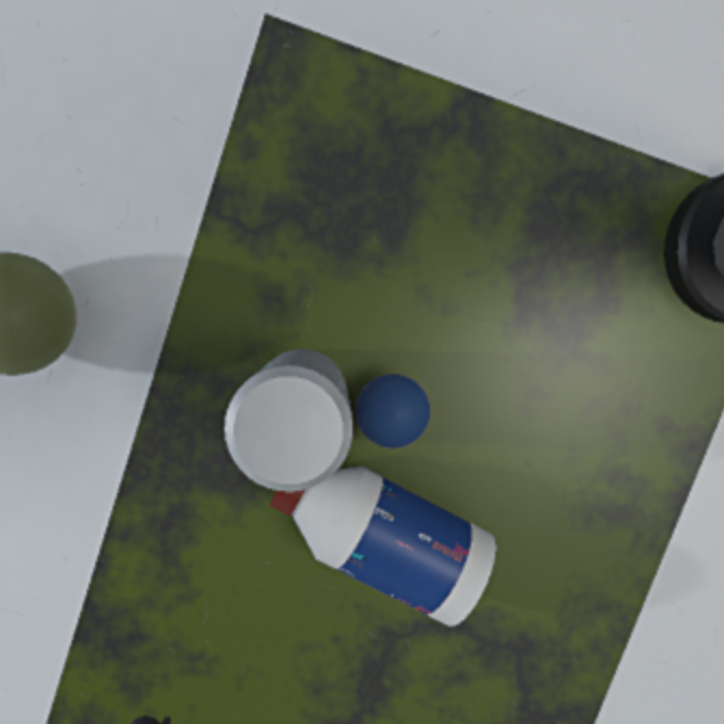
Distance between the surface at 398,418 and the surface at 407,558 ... 7.6 cm
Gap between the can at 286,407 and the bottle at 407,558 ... 0.8 cm
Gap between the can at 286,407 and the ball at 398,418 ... 0.6 cm
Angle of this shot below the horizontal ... 85°
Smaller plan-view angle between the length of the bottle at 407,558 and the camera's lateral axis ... 28°
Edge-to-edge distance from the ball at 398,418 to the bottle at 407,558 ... 1.5 cm
